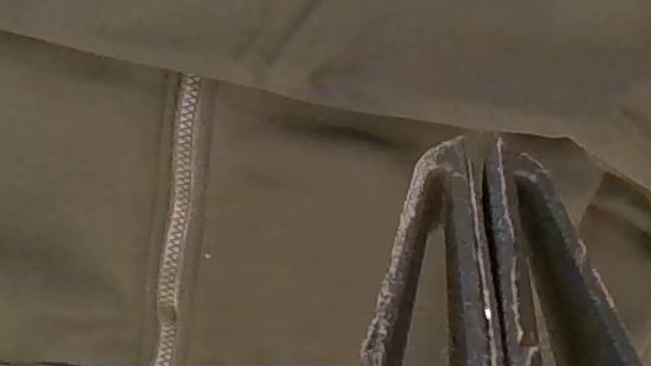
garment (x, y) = column 22, row 216
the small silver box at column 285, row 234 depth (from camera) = No small silver box visible
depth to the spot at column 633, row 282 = 30.8 centimetres
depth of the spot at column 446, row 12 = 29.6 centimetres
